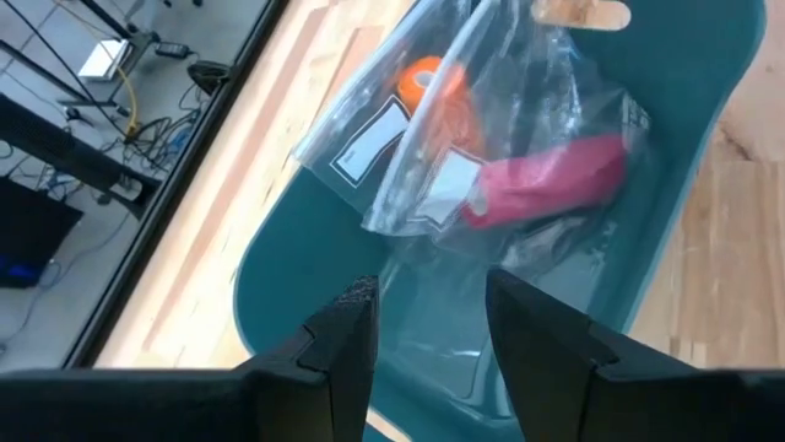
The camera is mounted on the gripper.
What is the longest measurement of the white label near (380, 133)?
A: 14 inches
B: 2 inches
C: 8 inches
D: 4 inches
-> B
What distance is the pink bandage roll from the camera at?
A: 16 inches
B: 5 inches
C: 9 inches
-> C
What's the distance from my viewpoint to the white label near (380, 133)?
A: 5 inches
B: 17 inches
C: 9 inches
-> C
